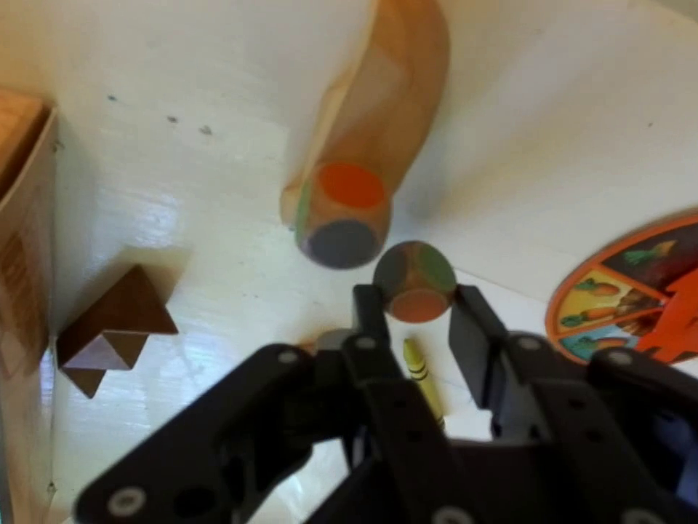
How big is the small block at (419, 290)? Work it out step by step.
Real span ≈ 2.5 cm
Edge pixels: (397, 245), (434, 319)
Span in pixels = √((434 - 397)² + (319 - 245)²) = 83 px
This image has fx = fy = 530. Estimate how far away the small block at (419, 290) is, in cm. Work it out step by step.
Depth = focal length · real span / span in pixels = 530 · 2.5 / 83 = 16.0 cm
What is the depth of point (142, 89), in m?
0.138
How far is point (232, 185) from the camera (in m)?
0.162
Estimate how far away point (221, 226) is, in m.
0.175
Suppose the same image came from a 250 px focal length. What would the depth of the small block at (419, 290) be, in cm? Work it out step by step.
Depth = focal length · real span / span in pixels = 250 · 2.5 / 83 = 7.5 cm
